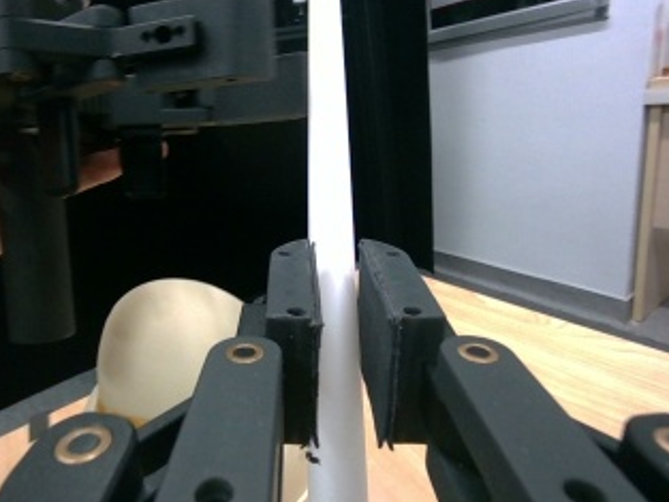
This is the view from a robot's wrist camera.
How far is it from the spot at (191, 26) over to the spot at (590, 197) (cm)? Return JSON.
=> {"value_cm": 160.5}
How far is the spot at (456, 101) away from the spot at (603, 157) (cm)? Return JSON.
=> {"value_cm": 52.5}
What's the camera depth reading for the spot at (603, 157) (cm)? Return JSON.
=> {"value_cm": 142.6}
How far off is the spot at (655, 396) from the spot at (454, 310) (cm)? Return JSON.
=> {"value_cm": 22.5}
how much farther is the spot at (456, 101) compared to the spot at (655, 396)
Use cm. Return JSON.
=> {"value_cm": 128.9}
